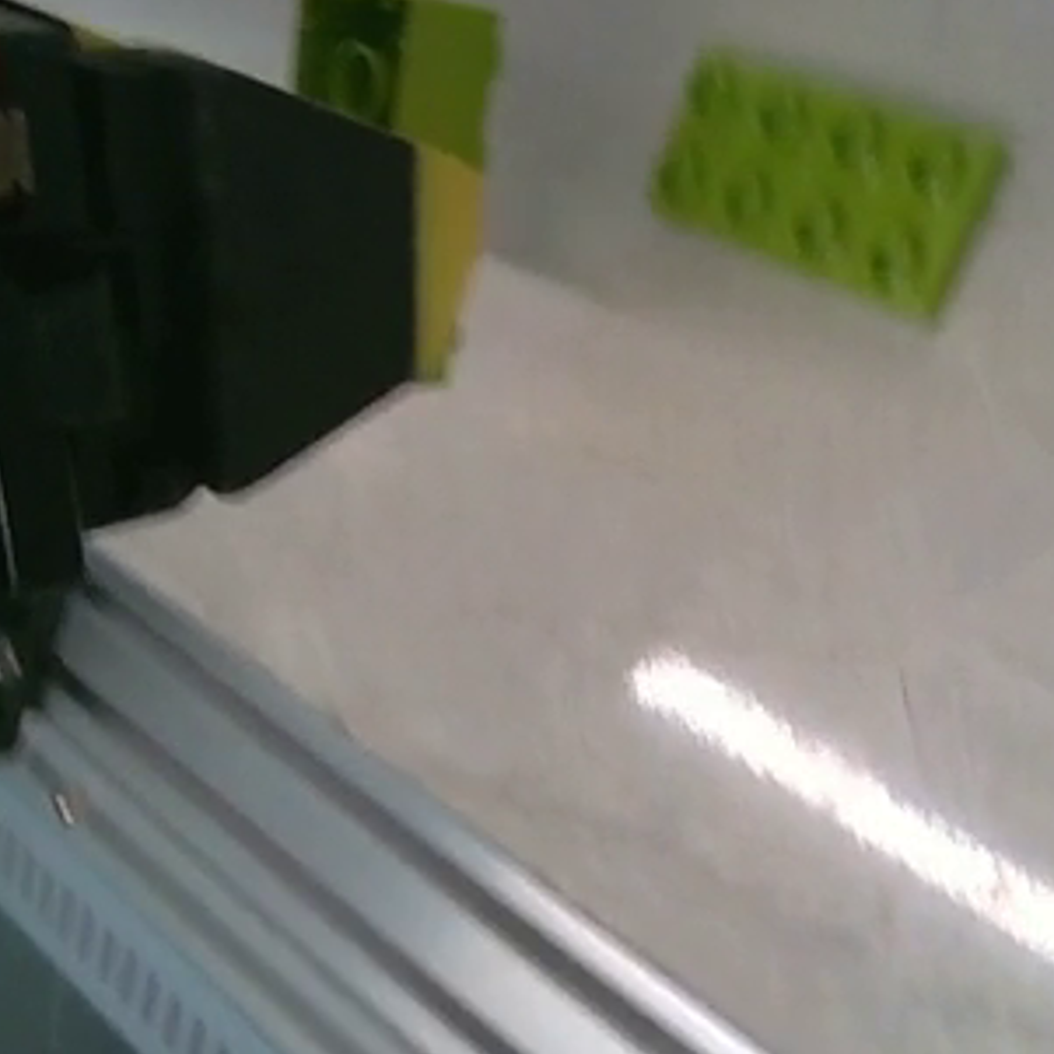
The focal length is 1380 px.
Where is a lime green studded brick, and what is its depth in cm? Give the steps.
Location: (863, 190)
Edges: (796, 265), (859, 95)
Size in the image = sqrt((859 - 796)^2 + (265 - 95)^2) = 181 px
True size ≈ 3.1 cm
Depth = focal length * true size / size in the image = 1380 * 3.1 / 181 = 23.6 cm
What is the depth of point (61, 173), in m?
0.17
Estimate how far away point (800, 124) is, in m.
0.25
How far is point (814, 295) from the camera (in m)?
0.26
